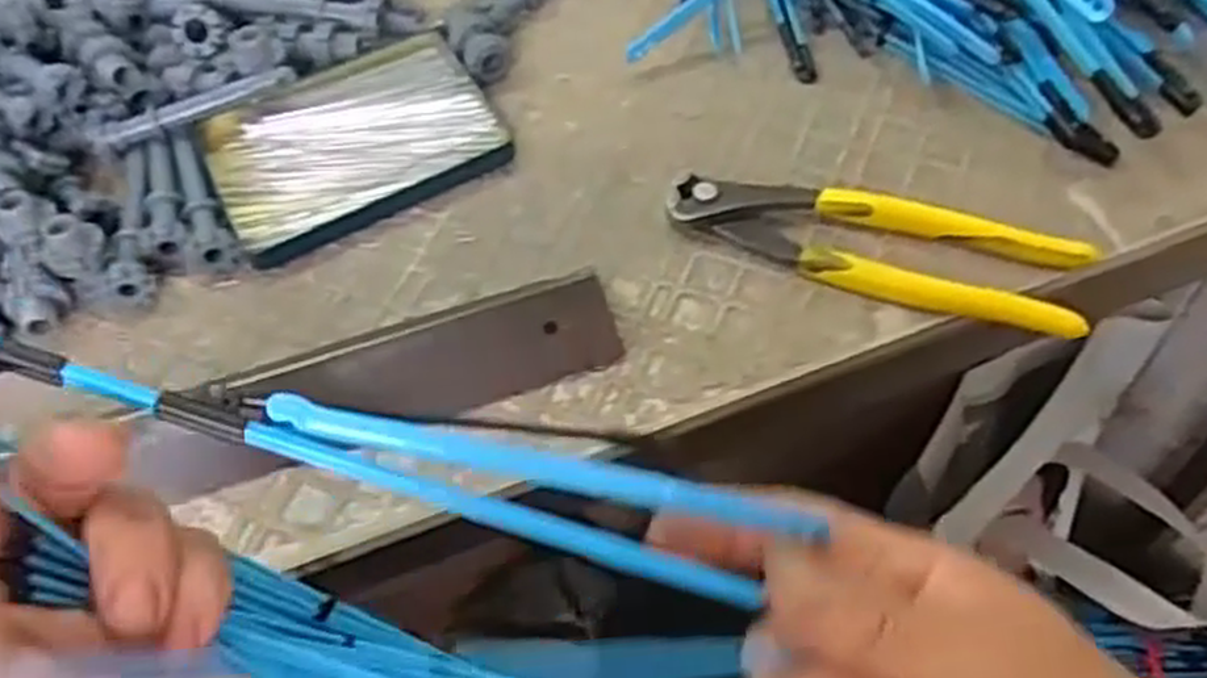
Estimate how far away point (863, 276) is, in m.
0.401
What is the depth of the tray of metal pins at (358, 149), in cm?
47.4
